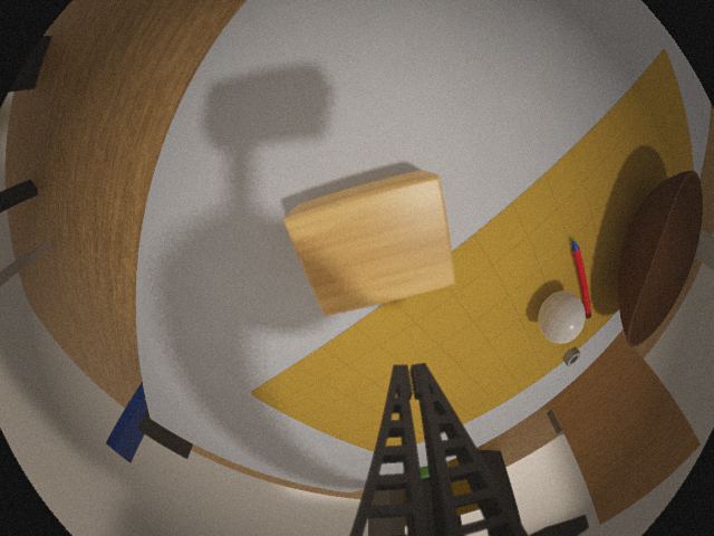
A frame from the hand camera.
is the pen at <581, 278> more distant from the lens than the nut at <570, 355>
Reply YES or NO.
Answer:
NO.
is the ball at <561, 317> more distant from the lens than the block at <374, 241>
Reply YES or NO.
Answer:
YES.
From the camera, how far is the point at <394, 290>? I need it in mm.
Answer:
111
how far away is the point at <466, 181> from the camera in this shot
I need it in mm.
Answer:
116
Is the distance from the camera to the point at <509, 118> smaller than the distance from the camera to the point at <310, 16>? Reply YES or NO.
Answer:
NO.
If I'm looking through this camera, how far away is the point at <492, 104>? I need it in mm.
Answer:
95
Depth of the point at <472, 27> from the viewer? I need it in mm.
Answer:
74
